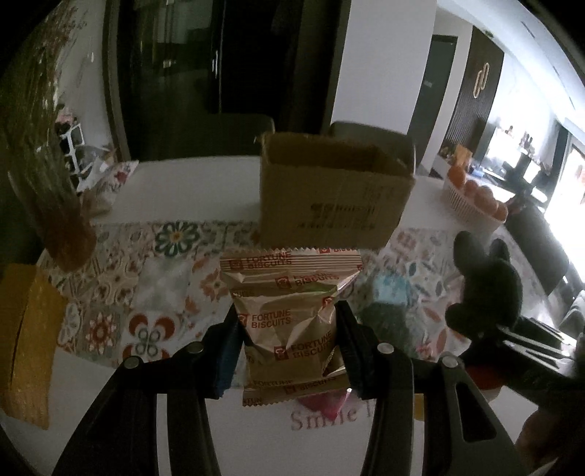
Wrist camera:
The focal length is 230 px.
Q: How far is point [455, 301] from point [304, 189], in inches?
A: 13.8 inches.
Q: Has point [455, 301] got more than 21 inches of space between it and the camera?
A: No.
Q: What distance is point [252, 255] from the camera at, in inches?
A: 4.0 inches.
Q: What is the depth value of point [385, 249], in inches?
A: 16.1 inches.
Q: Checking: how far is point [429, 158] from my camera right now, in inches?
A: 94.7 inches.
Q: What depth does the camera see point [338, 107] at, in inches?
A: 47.7 inches.
